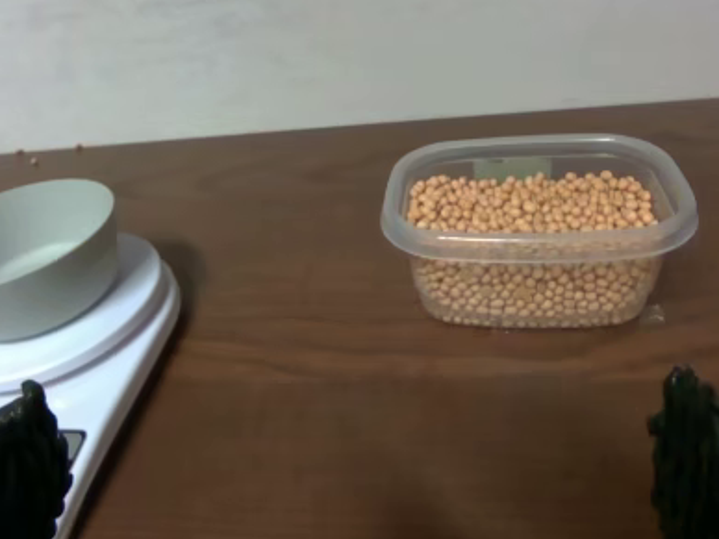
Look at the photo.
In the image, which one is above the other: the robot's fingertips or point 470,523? the robot's fingertips
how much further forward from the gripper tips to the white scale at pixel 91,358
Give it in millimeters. 193 mm
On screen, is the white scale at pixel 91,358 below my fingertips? no
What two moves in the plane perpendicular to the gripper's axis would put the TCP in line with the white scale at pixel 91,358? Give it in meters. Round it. left by 0.14 m, down by 0.12 m
